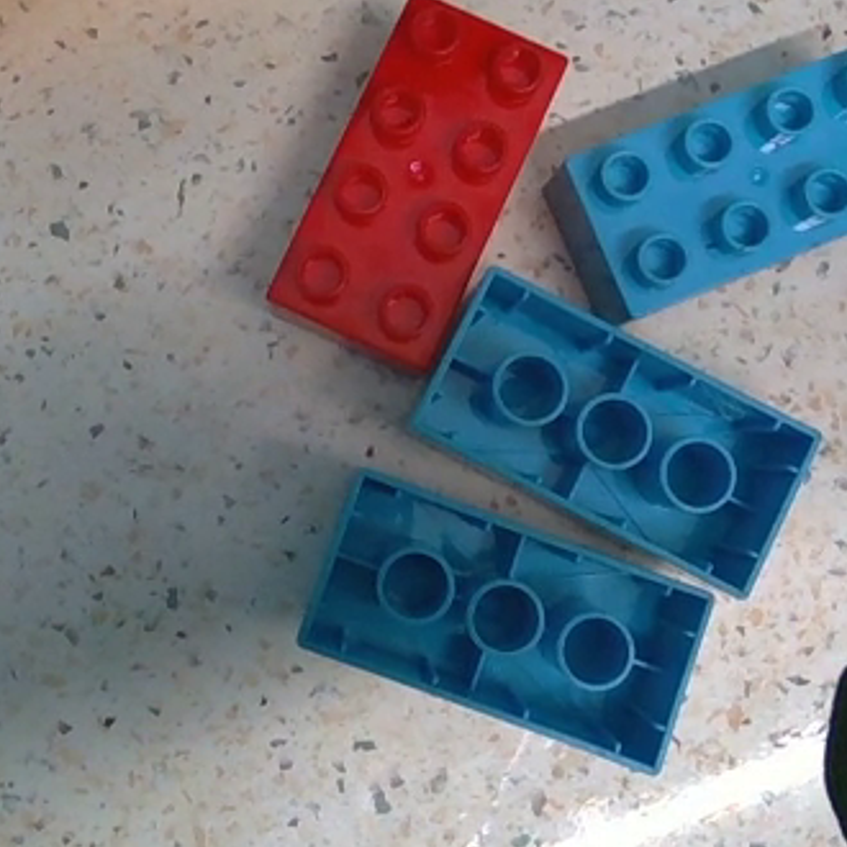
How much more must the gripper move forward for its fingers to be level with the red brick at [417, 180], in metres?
0.11 metres

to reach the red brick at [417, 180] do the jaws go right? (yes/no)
yes

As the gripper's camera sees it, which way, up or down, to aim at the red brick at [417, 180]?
up

